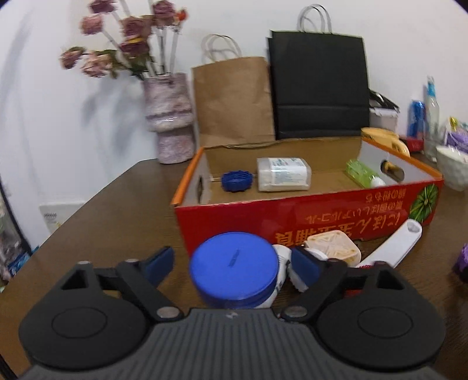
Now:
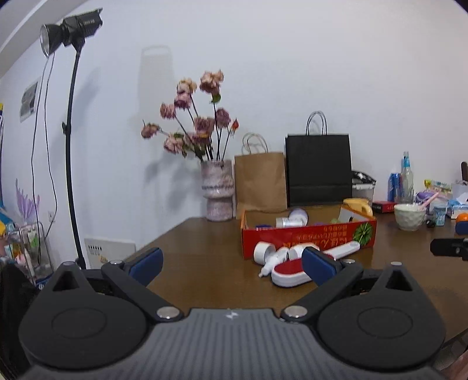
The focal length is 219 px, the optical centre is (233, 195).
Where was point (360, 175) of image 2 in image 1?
[379, 97]
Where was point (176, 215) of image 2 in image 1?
[124, 161]
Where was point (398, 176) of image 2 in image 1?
[422, 106]
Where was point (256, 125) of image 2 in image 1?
[223, 24]
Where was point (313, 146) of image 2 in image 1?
[311, 48]
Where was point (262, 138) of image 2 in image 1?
[232, 40]
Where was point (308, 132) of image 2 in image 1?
[302, 29]
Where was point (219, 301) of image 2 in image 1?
out of view
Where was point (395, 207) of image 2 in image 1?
[438, 150]
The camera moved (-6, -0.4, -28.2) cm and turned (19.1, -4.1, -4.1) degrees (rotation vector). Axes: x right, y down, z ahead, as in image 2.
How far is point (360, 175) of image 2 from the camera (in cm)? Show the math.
Match in image 1: (379, 97)
Lens distortion: too large to triangulate
Depth by eye ≈ 77.0 cm
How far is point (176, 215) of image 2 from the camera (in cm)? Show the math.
Match in image 1: (124, 161)
Lens distortion: too large to triangulate
Depth by eye ≈ 100.8 cm
